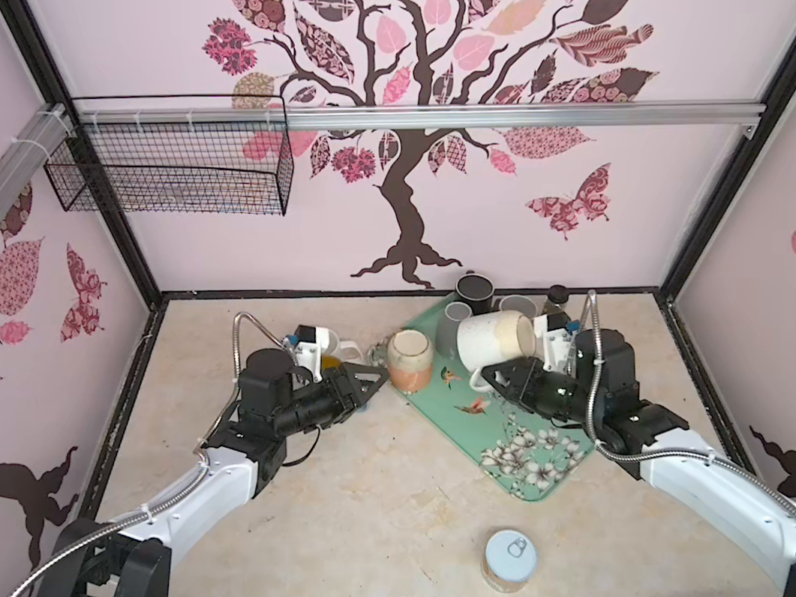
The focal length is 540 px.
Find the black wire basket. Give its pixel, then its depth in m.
(145, 144), 0.950 m
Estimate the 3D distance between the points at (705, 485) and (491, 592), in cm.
41.6
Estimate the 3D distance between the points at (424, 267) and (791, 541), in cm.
88.2
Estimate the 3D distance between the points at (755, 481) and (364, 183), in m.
0.820
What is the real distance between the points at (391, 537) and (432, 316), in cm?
48.9
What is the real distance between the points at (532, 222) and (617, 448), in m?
0.661
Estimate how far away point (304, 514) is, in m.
0.912
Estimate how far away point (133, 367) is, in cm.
116.0
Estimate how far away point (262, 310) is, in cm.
120.5
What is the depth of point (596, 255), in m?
1.216
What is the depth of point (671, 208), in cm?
115.5
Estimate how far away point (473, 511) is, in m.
0.914
